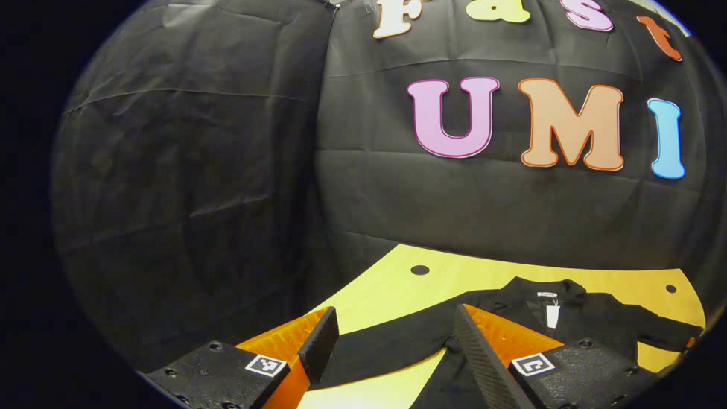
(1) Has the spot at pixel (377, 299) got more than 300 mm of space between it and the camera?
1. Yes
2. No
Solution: 1.
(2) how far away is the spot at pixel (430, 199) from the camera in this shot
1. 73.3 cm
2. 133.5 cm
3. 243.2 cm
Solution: 1.
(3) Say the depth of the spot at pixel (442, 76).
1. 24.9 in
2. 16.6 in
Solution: 1.
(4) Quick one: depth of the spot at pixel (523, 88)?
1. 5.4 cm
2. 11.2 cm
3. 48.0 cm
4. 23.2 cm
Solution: 3.
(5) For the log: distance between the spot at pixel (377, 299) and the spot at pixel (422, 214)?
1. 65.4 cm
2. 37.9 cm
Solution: 2.
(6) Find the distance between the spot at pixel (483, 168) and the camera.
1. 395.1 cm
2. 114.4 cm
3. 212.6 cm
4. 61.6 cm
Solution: 4.
